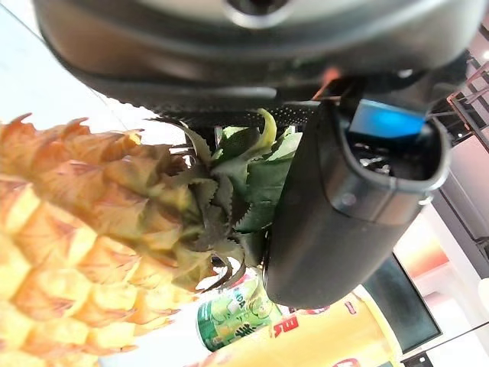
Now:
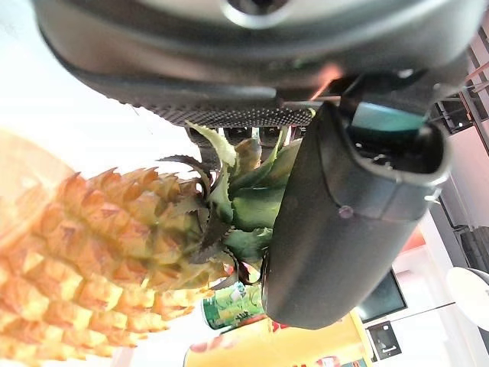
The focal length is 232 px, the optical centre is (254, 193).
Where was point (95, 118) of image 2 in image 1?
[70, 116]
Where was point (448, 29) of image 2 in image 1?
on the gripper
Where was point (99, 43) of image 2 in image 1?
on the gripper
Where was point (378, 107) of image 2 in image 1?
moved
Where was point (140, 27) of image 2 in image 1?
on the gripper
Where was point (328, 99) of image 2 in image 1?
on the gripper
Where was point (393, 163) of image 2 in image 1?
on the gripper
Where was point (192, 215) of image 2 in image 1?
moved
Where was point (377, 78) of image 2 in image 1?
on the gripper
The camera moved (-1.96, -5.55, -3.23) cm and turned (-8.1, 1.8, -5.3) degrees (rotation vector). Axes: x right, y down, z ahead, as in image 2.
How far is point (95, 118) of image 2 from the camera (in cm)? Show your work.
Same point in image 1: (70, 116)
Lens distortion: small
With the camera's turn undone = (70, 116) rotated by (8.1, -1.8, 5.3) degrees = (55, 56)
Disparity in y = 56 - 118 = -62 px
Pixels from centre = 56 - 193 = -137 px
Depth = (focal length * move down - pixels from centre * move ahead) / disparity = (232 * (-5.55) - (-137) * (-3.23)) / (-62) = (-1287.6 - 442.51) / (-62) = -1730.11 / (-62) = 27.9 cm
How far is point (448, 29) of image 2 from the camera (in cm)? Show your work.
Same point in image 1: it moves with the camera, so can't triangulate
Estimated depth: about 4.4 cm
